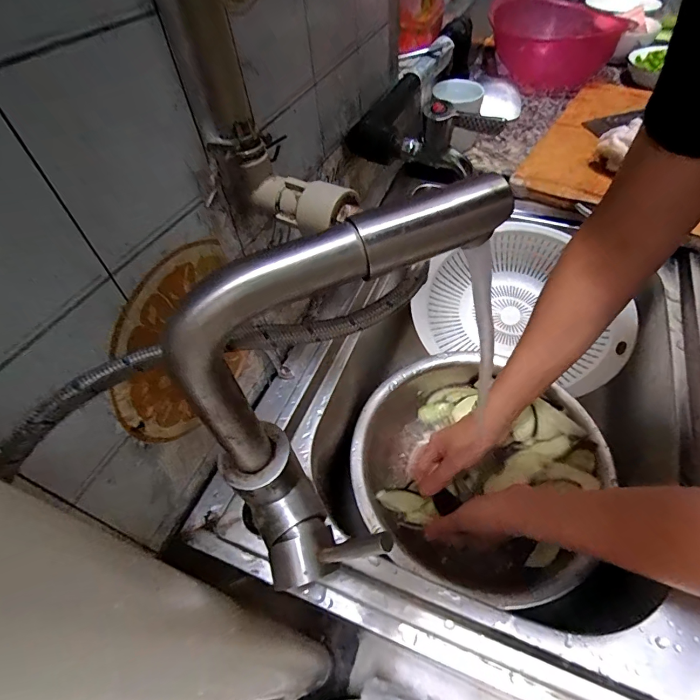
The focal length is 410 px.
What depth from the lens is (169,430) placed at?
0.975 feet

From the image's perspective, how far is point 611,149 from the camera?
1.625ft

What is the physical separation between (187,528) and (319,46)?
398 millimetres

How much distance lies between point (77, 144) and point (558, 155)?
58.4cm

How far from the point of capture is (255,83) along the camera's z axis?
264 mm

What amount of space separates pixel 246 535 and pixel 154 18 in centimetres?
32.8

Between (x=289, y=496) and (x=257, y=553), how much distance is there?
7.8 centimetres

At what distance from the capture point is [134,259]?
22.4 centimetres

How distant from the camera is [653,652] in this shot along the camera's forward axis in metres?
0.27

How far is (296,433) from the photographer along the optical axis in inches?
15.14

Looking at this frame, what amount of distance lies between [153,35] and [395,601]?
1.188 feet

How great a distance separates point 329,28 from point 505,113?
0.56 meters

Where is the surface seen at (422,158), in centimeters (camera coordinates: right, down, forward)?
(7.2, -18.8, 39.1)

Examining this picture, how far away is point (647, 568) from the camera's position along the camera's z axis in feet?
0.86

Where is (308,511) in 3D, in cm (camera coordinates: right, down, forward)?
(-2.7, 10.7, 27.7)

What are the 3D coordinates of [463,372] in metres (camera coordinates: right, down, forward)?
(0.153, 0.030, 0.542)

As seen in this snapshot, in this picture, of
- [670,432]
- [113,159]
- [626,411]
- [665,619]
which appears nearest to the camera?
[113,159]

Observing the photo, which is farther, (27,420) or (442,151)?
(442,151)

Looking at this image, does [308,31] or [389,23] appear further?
[389,23]

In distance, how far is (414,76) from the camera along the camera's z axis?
47.6cm

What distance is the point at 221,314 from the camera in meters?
0.16

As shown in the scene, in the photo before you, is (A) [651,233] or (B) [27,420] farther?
(A) [651,233]

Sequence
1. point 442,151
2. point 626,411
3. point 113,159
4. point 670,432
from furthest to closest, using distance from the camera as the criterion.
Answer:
point 626,411 > point 670,432 > point 442,151 > point 113,159
